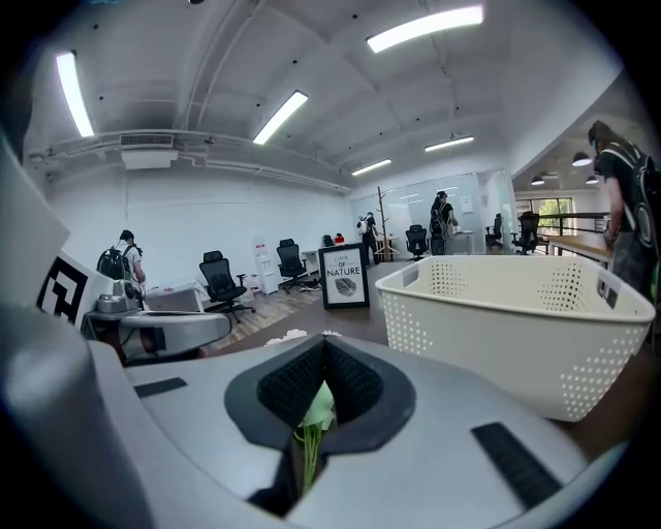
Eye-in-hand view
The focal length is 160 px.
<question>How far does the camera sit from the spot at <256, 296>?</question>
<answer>I'd estimate 331.5 centimetres.</answer>
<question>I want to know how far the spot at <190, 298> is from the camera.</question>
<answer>The spot at <190, 298> sits about 226.4 centimetres away.</answer>
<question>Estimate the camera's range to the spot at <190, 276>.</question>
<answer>Close to 236.4 centimetres.</answer>
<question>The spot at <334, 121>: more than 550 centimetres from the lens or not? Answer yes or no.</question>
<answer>No.</answer>
